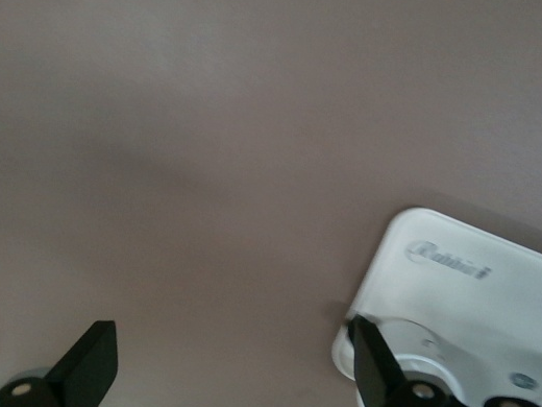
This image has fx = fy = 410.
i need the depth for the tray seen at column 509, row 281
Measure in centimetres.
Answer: Depth: 43.8 centimeters.
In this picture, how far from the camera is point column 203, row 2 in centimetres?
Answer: That's 45.0 centimeters.
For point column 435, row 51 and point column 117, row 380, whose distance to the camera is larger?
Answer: Point column 117, row 380.
